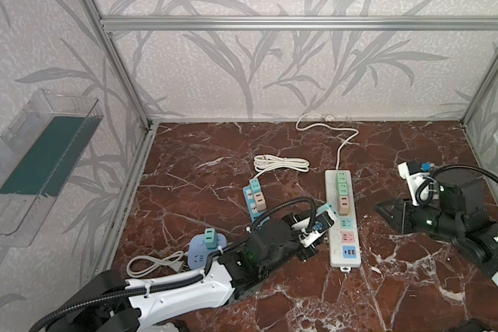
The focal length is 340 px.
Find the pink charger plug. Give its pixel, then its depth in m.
(260, 198), 0.957 m
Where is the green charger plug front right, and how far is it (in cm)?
(341, 180), 99.8 cm
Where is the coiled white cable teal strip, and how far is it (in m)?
(262, 163), 1.092 m
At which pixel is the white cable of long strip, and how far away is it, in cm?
(357, 132), 118.5 cm
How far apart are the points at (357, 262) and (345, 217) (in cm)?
13.2
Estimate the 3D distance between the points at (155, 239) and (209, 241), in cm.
19.2
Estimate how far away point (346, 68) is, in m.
1.130
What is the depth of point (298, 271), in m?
0.894
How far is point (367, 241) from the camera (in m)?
0.949
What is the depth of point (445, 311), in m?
0.833
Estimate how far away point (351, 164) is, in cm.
113.0
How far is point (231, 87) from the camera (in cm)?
118.6
